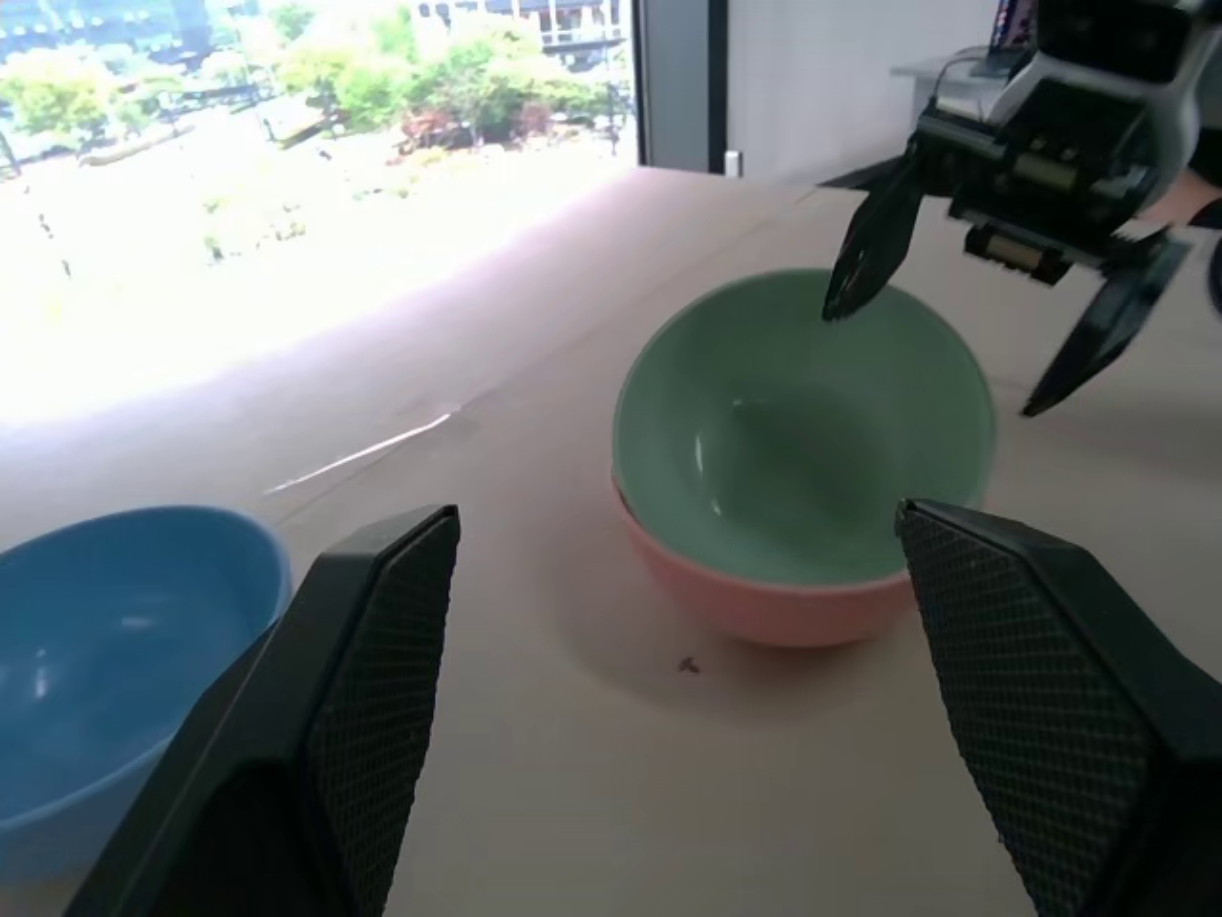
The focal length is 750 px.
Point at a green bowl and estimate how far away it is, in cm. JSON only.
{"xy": [774, 428], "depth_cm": 31.7}
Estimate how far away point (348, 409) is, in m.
0.466
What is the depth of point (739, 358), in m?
0.315
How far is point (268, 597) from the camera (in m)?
0.271
